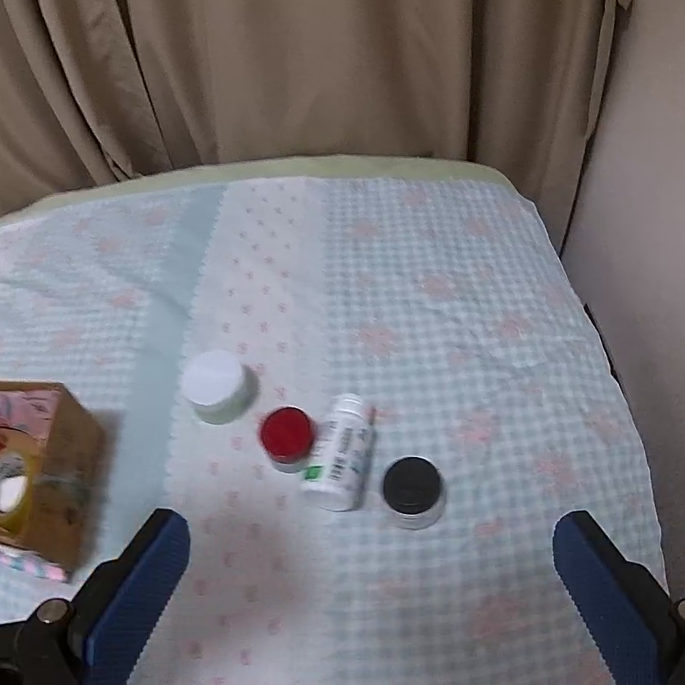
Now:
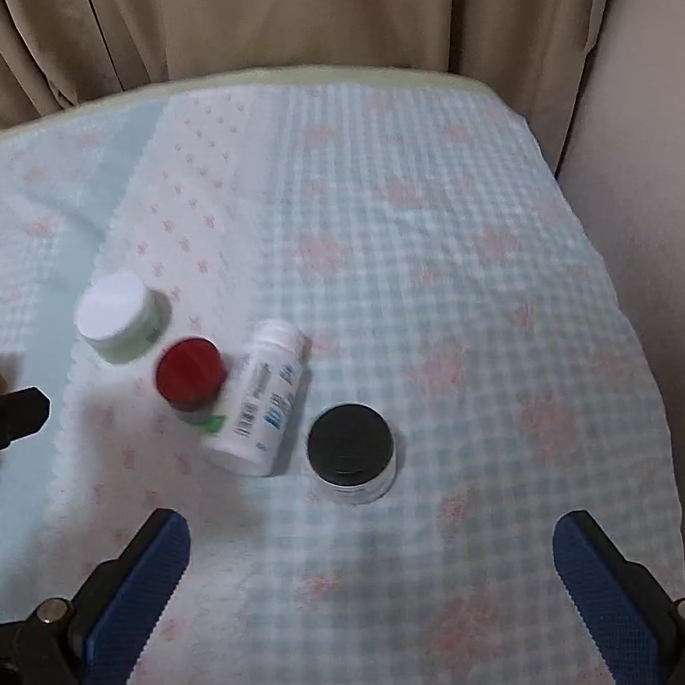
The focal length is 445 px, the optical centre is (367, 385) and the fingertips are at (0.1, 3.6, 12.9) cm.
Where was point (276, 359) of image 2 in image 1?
[355, 425]
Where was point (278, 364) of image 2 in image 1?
[357, 428]
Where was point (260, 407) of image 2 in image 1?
[346, 460]
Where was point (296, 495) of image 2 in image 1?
[370, 524]
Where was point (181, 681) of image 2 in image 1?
[282, 665]
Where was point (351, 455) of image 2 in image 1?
[412, 494]
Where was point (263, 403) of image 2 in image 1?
[349, 457]
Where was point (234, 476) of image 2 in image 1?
[322, 511]
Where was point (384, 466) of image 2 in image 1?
[435, 501]
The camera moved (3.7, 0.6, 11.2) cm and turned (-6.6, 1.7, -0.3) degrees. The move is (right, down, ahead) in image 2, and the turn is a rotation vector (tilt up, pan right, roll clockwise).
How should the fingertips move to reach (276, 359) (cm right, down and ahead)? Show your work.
In image 1: (355, 425)
Lens distortion: small
Corrected for the turn = (355, 425) rotated by (6.6, -1.7, 0.3) degrees = (342, 374)
Disparity in x = 342 - 276 = 66 px
Pixels from centre = 342 - 367 = -25 px
Depth = (focal length * move right - pixels from centre * move ahead) / disparity = (445 * 3.7 - (-25) * 11.2) / 66 = (1646.5 - (-280)) / 66 = 1926.5 / 66 = 29.2 cm
Right of the camera = (x - centre x) * depth / focal length = (276 - 367) * 29.2 / 445 = -6.0 cm
Down from the camera = (y - centre y) * depth / focal length = (359 - 385) * 29.2 / 445 = -1.7 cm
From the fingertips = (right, down, depth) - fingertips = (-6.0, -1.7, 29.2) - (0.1, 3.6, 12.9) = (-6.1, -5.3, 16.3) cm
Would the fingertips close on that exact spot? no
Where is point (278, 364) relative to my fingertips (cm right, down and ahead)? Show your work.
In image 1: (357, 428)
Lens distortion: small
Corrected for the turn = (357, 428) rotated by (6.6, -1.7, 0.3) degrees = (344, 377)
Disparity in x = 344 - 278 = 66 px
Pixels from centre = 344 - 367 = -23 px
Depth = (focal length * move right - pixels from centre * move ahead) / disparity = (445 * 3.7 - (-23) * 11.2) / 66 = (1646.5 - (-257.6)) / 66 = 1904.1 / 66 = 28.8 cm
Right of the camera = (x - centre x) * depth / focal length = (278 - 367) * 28.8 / 445 = -5.8 cm
Down from the camera = (y - centre y) * depth / focal length = (364 - 385) * 28.8 / 445 = -1.4 cm
From the fingertips = (right, down, depth) - fingertips = (-5.8, -1.4, 28.8) - (0.1, 3.6, 12.9) = (-5.9, -5.0, 15.9) cm
Would the fingertips close on that exact spot? no
